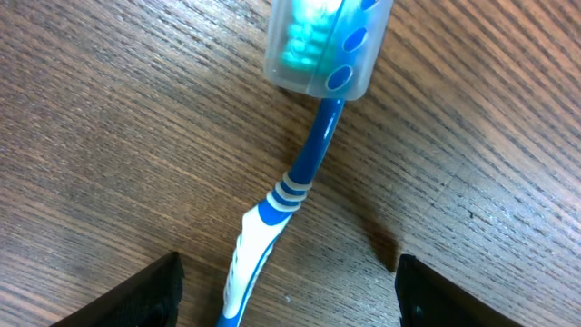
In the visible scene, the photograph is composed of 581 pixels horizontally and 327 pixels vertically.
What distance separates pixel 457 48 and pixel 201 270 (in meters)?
0.100

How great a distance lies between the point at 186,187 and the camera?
8.7 centimetres

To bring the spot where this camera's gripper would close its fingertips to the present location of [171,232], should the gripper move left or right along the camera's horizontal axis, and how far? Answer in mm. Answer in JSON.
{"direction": "left", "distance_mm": 37}

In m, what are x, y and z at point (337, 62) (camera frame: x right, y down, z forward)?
(0.011, -0.024, 0.068)

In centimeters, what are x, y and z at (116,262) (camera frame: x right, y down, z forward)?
(-5.7, 3.2, 9.6)

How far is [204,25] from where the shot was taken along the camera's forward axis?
72mm

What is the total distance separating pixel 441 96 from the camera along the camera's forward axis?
8.0 centimetres

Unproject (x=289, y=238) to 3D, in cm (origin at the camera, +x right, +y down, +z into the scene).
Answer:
(-0.1, 2.4, 9.4)

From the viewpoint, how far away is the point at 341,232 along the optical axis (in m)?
0.094

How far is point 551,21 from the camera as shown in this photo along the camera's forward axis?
7.4cm

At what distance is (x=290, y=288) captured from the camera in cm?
10.2

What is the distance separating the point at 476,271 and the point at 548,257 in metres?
0.025

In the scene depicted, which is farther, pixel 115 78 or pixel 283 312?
pixel 283 312

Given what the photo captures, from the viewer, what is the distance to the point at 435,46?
0.247 feet

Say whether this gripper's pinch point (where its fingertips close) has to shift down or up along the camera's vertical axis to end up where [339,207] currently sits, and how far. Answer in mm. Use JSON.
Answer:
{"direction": "up", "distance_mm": 20}

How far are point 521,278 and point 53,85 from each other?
0.520 ft

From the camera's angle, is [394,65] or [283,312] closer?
[394,65]

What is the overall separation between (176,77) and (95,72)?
0.021 metres

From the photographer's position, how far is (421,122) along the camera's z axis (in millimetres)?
82

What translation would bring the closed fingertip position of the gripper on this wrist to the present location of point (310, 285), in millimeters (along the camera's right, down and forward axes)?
(8, 8, 6)

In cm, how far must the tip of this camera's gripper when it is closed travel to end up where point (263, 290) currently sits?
1.4

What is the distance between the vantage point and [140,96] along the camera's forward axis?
0.255 feet

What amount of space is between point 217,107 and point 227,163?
0.64 inches
